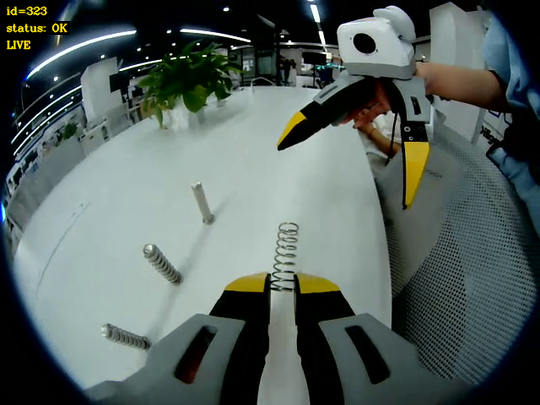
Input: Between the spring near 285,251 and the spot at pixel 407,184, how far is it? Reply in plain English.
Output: That's roughly 14.0 centimeters.
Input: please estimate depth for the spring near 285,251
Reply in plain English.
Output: 19.1 centimeters.
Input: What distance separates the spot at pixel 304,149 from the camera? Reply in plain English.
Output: Somewhere near 38.1 centimeters.
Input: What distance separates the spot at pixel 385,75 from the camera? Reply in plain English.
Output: The depth is 12.2 centimeters.
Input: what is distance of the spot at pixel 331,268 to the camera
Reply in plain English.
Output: The spot at pixel 331,268 sits about 17.3 centimeters away.
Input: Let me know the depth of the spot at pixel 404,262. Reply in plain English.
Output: 17.1 centimeters.
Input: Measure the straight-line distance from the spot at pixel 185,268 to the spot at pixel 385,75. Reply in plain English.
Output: Roughly 29.5 centimeters.
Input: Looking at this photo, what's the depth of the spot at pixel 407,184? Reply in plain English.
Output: Close to 10.7 centimeters.
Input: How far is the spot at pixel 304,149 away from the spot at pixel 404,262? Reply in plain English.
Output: About 29.7 centimeters.
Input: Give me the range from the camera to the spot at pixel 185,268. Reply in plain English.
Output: 16.9 centimeters, roughly.
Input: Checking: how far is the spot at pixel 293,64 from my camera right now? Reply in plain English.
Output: About 427.1 centimeters.
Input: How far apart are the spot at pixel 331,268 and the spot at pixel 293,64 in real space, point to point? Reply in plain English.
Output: roughly 579.0 centimeters
